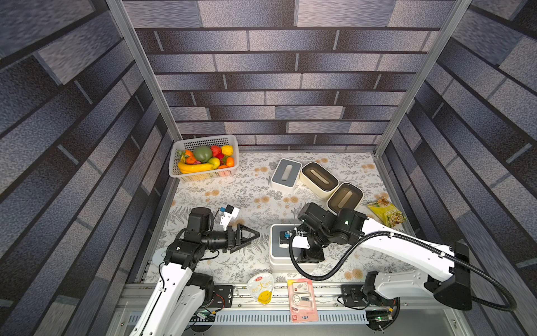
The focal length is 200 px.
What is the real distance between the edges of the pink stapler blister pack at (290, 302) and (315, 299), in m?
0.10
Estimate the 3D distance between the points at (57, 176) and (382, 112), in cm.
130.6
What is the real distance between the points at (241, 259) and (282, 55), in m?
0.87
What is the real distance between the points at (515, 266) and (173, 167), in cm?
130.8
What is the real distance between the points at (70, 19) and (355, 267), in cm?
123.1
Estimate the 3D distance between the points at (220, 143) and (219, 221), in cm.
62.9
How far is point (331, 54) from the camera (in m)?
0.86
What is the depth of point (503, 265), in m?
0.59
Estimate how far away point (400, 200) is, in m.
1.08
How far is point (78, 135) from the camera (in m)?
0.58
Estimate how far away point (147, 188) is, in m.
0.91
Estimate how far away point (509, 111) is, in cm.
57.2
